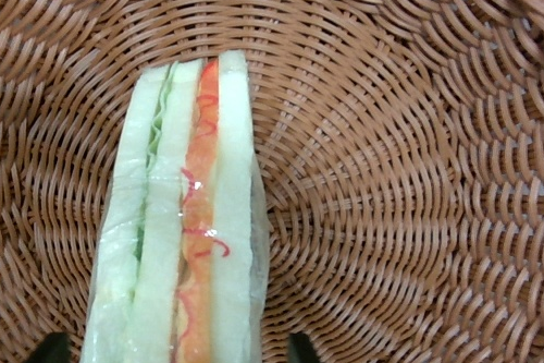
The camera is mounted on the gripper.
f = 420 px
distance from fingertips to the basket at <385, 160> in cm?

12.3 cm

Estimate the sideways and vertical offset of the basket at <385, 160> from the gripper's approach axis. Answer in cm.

right: 9.2 cm / up: 6.9 cm

